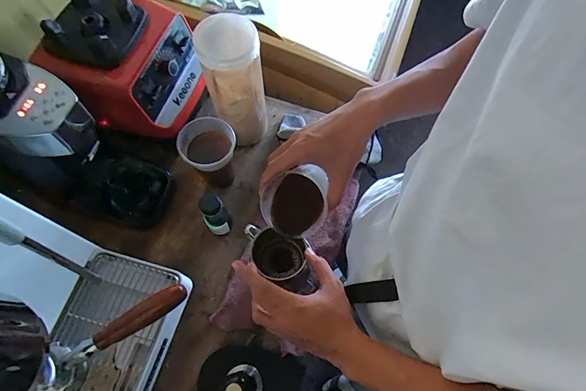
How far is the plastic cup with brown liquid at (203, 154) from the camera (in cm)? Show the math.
Edges: (215, 116), (215, 187)
Actual size ≈ 11.9 cm
Apparent size = 187 - 116 = 71 px
Focal length ≈ 350 px
Distance from the camera = focal length * actual size / apparent size = 350 * 11.9 / 71 = 58.7 cm
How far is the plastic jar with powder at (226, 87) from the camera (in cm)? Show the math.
Edges: (214, 14), (256, 143)
Actual size ≈ 22.6 cm
Apparent size = sqrt((256 - 214)^2 + (143 - 14)^2) = 136 px
Distance from the camera = focal length * actual size / apparent size = 350 * 22.6 / 136 = 58.2 cm
